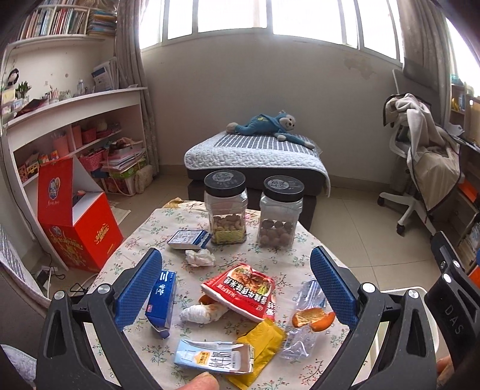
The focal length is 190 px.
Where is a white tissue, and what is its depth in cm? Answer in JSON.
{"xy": [202, 257], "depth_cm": 38.0}
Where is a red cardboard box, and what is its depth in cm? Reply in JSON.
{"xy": [84, 233], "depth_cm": 51.6}
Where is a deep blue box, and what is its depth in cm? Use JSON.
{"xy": [159, 310], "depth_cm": 24.4}
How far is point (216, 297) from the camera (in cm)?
28.0
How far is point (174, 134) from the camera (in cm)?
127.4
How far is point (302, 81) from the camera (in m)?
0.945
